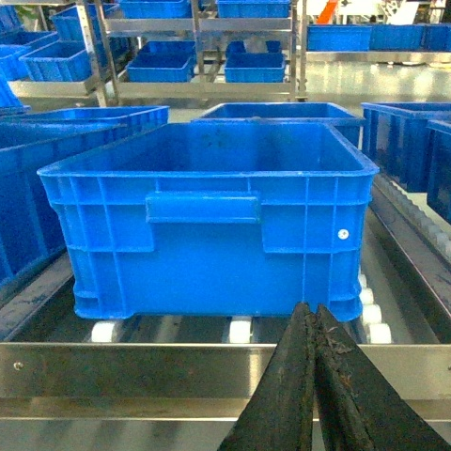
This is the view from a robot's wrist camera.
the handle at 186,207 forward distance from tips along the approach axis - 9.0 inches
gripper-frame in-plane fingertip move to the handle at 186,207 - left: 3.5 inches, then down: 3.1 inches
